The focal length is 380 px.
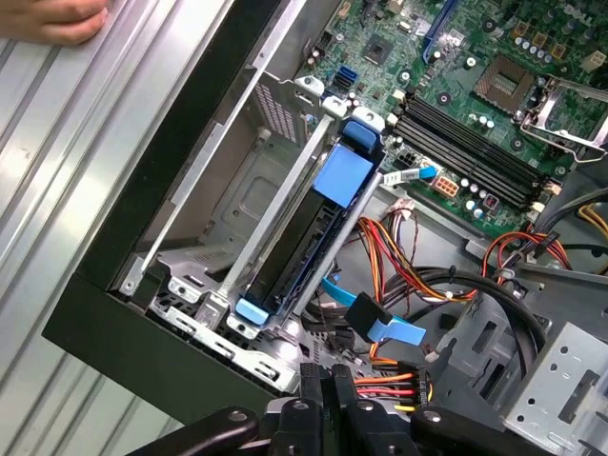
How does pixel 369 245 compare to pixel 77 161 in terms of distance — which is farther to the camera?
pixel 77 161

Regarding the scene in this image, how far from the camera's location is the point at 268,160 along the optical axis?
348 millimetres

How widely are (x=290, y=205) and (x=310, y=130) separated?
0.080 m

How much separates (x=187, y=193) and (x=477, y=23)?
0.994 feet

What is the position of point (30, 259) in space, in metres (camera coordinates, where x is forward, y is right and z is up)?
(0.358, -0.263, -0.030)

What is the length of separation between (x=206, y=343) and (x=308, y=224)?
7.8cm

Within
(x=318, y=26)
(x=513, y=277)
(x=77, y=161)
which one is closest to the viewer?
(x=513, y=277)

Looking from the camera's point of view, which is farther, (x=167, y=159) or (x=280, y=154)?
(x=280, y=154)

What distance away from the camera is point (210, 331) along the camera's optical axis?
0.183 m

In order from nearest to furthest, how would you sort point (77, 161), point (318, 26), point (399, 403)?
point (399, 403), point (318, 26), point (77, 161)

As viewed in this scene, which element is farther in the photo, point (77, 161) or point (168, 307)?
point (77, 161)

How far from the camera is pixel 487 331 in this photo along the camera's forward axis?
0.287 m

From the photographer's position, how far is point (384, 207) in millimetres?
344

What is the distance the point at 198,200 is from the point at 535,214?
28.3 centimetres

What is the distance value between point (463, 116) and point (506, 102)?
39mm

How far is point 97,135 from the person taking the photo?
35.5cm

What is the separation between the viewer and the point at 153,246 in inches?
7.25

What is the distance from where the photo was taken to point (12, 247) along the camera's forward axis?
0.358 meters

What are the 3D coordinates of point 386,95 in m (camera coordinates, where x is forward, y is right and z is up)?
(0.331, 0.072, 0.116)

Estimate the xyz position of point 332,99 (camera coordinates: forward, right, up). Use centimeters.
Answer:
(19.1, 1.4, 6.5)

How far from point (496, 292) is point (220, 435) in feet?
0.758

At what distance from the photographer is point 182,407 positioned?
0.585ft

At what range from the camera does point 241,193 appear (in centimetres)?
34.8
